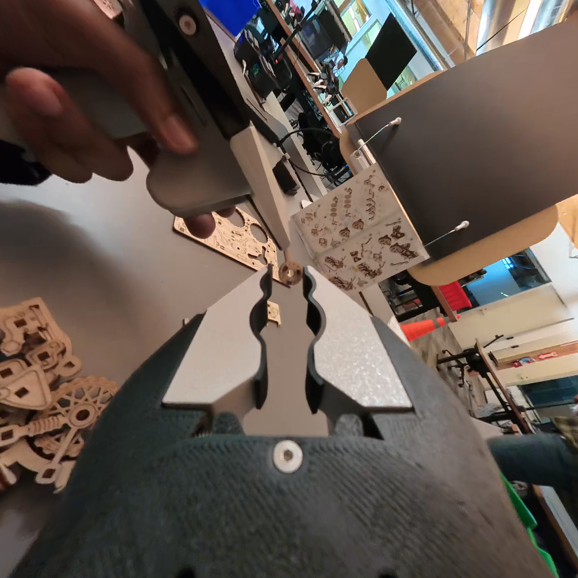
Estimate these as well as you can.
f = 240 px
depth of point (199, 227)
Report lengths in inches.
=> approx. 5.8 inches
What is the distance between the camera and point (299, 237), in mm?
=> approx. 437 millimetres
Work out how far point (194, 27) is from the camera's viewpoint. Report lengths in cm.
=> approx. 9.1 centimetres
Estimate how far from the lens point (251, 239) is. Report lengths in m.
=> approx. 0.314 metres
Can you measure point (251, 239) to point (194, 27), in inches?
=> approx. 8.9 inches
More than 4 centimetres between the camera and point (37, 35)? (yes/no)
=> yes
